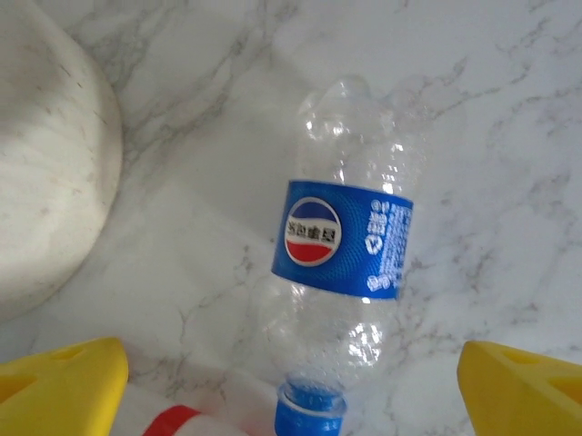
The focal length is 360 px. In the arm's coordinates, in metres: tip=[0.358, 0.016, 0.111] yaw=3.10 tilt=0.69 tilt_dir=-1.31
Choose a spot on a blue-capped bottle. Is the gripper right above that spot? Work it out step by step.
Blue-capped bottle: pixel (326, 302)
Spot straight below the gripper: (325, 338)
Gap right in the image ≈ 0.001 m
Gap up in the image ≈ 0.015 m
Image right, in the arm's axes = (cos(yaw), sin(yaw)) = (cos(3.10), sin(3.10)) = (-0.999, 0.042)
Image up, in the arm's axes = (-sin(yaw), cos(yaw)) = (-0.042, -0.999)
Move = gap right × image right + gap up × image up = 0.001 × (-0.999, 0.042) + 0.015 × (-0.042, -0.999) = (-0.002, -0.015) m
New position = tip + move = (0.358, 0.016) + (-0.002, -0.015) = (0.356, 0.001) m
Length of the move = √((-0.002)² + (-0.015)²) = 0.015 m
Lined up (within 0.02 m)? 0.015 < 0.02, so yes
